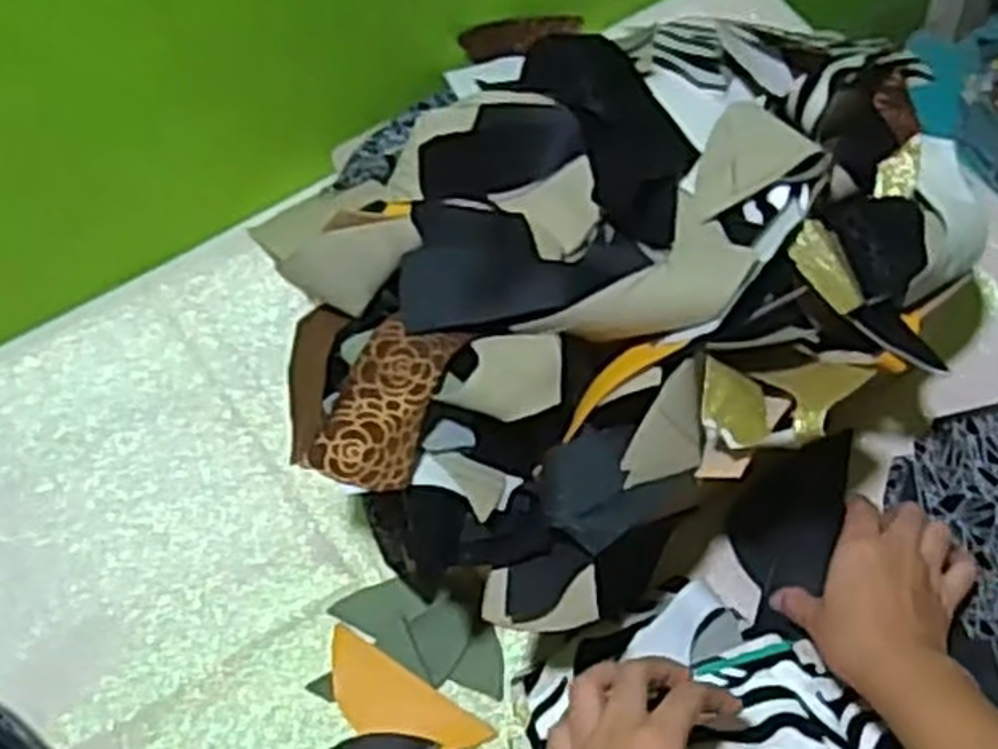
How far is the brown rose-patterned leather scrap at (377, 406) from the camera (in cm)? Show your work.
Opposite edges: (402, 325), (342, 486)
Physical span ~ 8.3 cm
Span in pixels = sqrt((402 - 342)**2 + (486 - 325)**2) = 172 px
Focal length ~ 1060 px
Distance = focal length * physical span / span in pixels = 1060 * 8.3 / 172 = 51.2 cm
